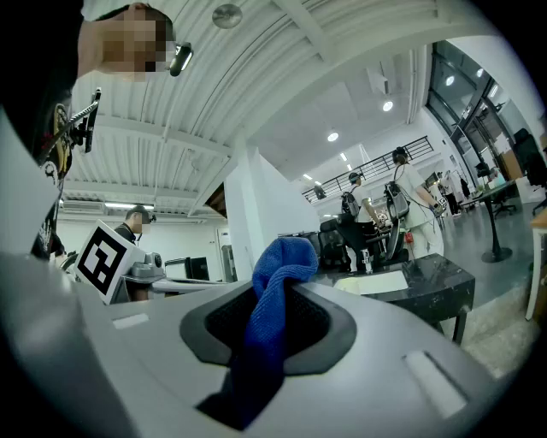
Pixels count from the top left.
How far does the camera sit from pixel [249, 213], in m? Tell me briefly.
Depth: 1.42 m.

What's the depth of pixel [363, 253] in this frame, in m? Tell me briefly.
Looks like 0.78 m.

pixel [224, 205] further than 6 m from cam
No

Now find how far pixel [156, 174] is from pixel [379, 145]. Measure in m. Answer in a sentence.
It's about 8.05 m.

Tell me the distance between pixel [213, 157] and pixel [368, 156]. Measure in m. Tell me briefly.
Best guess: 6.70 m.

